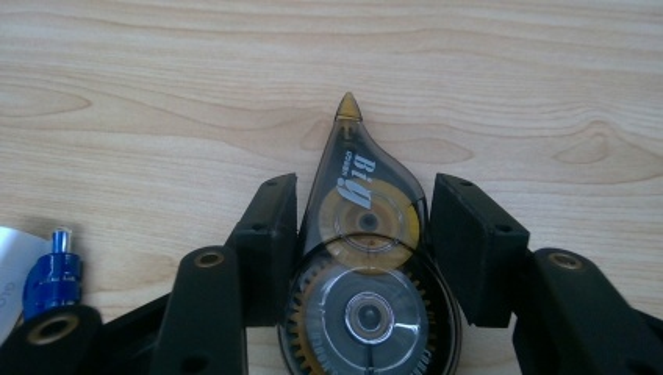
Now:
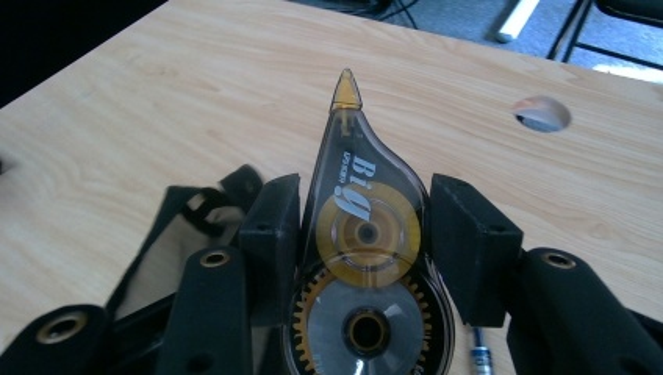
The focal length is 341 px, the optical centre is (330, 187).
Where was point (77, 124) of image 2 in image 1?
out of view
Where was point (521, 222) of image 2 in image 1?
[188, 162]
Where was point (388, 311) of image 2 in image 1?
moved
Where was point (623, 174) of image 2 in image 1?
[360, 25]
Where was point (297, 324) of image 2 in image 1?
on the gripper
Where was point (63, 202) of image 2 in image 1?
out of view
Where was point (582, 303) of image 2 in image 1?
on the gripper
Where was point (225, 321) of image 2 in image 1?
on the gripper
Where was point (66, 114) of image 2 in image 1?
out of view
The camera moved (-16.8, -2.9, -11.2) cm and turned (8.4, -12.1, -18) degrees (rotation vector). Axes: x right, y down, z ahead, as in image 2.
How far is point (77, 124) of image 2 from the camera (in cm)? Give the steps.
In image 1: out of view, so can't triangulate
Depth ≈ 38.3 cm
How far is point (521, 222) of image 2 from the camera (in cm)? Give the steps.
In image 1: (188, 162)
Lens distortion: small
With the camera's turn undone = (188, 162) rotated by (-8.4, 12.1, 18) degrees = (272, 182)
Disparity in x = 272 - 521 = -249 px
Pixels from centre = 272 - 330 = -58 px
Depth = (focal length * move right - pixels from centre * move ahead) / disparity = (341 * (-16.8) - (-58) * (-11.2)) / (-249) = (-5728.8 - 649.6) / (-249) = -6378.4 / (-249) = 25.6 cm
